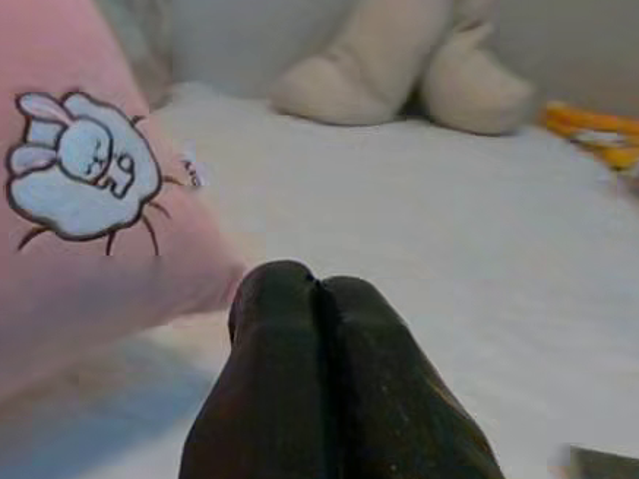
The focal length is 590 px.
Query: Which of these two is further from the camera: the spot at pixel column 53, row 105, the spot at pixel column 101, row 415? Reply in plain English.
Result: Out of the spot at pixel column 53, row 105 and the spot at pixel column 101, row 415, the one further from the camera is the spot at pixel column 101, row 415.
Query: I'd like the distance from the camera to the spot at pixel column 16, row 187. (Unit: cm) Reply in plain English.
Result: The distance from the camera to the spot at pixel column 16, row 187 is 27.4 cm.
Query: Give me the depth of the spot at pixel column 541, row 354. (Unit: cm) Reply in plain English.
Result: The picture puts the spot at pixel column 541, row 354 at a depth of 47.9 cm.
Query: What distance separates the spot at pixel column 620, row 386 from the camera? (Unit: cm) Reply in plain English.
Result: The spot at pixel column 620, row 386 sits 44.9 cm from the camera.
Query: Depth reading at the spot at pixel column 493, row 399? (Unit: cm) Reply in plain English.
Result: The camera sees the spot at pixel column 493, row 399 at a depth of 41.5 cm.
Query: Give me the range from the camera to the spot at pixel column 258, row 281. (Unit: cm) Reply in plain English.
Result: The scene depth at the spot at pixel column 258, row 281 is 9.4 cm.
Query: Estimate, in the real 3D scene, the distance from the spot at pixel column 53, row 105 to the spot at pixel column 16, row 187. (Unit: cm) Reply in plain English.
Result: The estimated distance from the spot at pixel column 16, row 187 to the spot at pixel column 53, row 105 is 4.5 cm.
